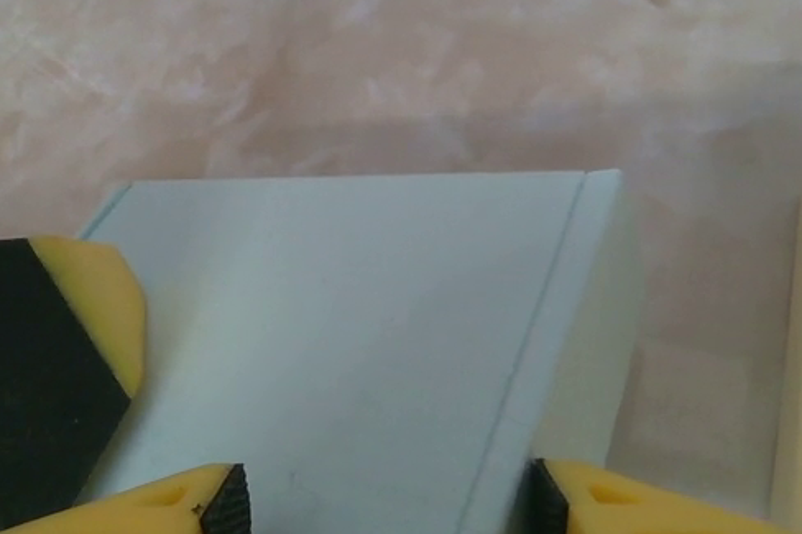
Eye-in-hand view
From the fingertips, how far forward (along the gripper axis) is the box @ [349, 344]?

Moving straight along its axis, the tool tip reaches the level of the box @ [349, 344] after 2.6 centimetres.

